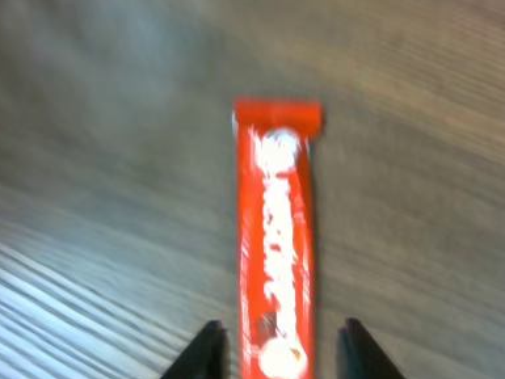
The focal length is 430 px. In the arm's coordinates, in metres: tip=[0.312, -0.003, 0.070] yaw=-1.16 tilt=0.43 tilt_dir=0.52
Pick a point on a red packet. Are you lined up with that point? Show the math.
Red packet: at (277, 125)
Going straight down, the gripper lands at: (292, 270)
Error right in the picture ≈ -0.007 m
Error up in the picture ≈ 0.060 m
Picture right, in the arm's axes = (cos(yaw), sin(yaw)) = (cos(-1.16), sin(-1.16)) = (0.399, -0.917)
Picture up, in the arm's axes = (-sin(yaw), cos(yaw)) = (0.917, 0.399)
Move = error right × picture right + error up × picture up = -0.007 × (0.399, -0.917) + 0.060 × (0.917, 0.399) = (0.052, 0.030) m
Goal = tip + move = (0.312, -0.003) + (0.052, 0.030) = (0.364, 0.027) m
Length of the move = √(0.052² + 0.030²) = 0.060 m
Lined up (within 0.02 m)? 0.060 ≥ 0.02, so no
